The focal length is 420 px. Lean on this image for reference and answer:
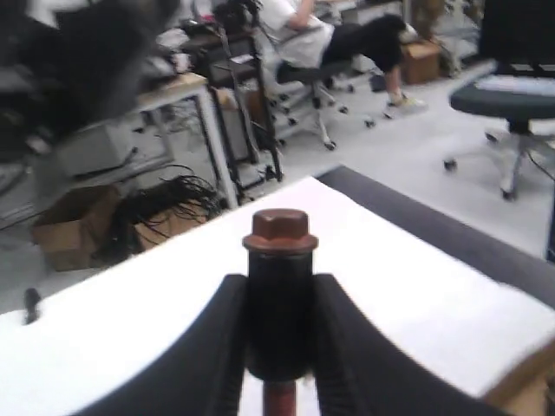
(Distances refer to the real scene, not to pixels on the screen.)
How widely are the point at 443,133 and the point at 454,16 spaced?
1.363 metres

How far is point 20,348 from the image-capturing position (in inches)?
23.31

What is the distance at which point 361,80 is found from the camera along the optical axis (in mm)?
3524

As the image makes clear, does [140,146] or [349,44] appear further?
[140,146]

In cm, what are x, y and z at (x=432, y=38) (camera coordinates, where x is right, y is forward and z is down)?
(111.7, 310.4, -109.0)

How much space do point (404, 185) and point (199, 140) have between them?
1642mm

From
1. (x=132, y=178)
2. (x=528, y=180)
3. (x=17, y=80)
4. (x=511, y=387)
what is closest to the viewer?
(x=17, y=80)

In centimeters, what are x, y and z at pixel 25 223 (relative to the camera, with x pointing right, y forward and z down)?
(-152.2, 257.7, 20.8)

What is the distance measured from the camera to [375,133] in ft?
8.524

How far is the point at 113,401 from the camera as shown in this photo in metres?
0.062

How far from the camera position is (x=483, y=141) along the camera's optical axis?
7.292 feet

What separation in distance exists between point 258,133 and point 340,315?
2.567 m

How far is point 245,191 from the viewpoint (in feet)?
7.573

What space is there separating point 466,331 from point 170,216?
1605 mm

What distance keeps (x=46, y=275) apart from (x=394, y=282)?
1.965 meters

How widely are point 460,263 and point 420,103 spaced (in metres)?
2.352

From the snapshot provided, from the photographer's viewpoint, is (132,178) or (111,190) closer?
(111,190)

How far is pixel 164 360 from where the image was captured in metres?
0.076

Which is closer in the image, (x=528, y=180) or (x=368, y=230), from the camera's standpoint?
(x=368, y=230)

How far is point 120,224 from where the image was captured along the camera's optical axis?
6.569 feet

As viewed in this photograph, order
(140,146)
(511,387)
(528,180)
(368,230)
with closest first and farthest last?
(511,387)
(368,230)
(528,180)
(140,146)

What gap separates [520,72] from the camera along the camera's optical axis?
1.834 meters

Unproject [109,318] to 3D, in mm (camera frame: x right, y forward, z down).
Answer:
(-239, 607, 184)
